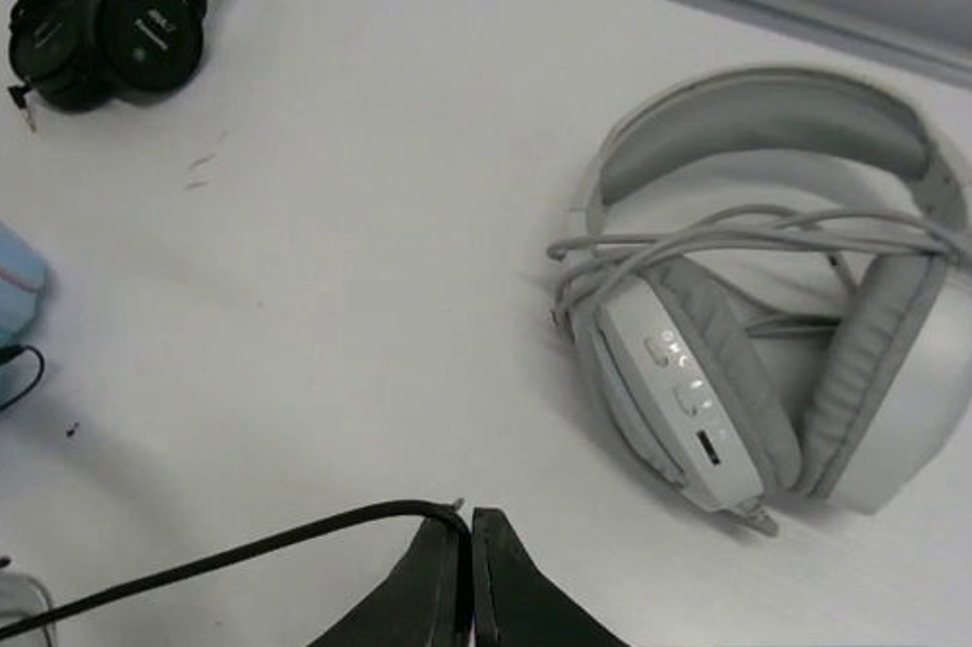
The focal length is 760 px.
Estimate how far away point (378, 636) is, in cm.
8.4
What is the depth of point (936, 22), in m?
0.44
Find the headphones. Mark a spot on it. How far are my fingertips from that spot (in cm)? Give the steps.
Where the fingertips would meet: pixel (466, 525), depth ≈ 14.9 cm
Headphones: pixel (680, 380), depth ≈ 28.2 cm
Forward = object depth - fingertip depth = 28.2 - 14.9 = 13.3 cm
Right of the fingertips ≈ 7.7 cm
Down from the fingertips ≈ -3.4 cm
Distance = sqrt(forward^2 + right^2 + down^2) = sqrt(13.3^2 + 7.7^2 + (-3.4)^2) = 15.7 cm
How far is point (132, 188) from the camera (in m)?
0.46
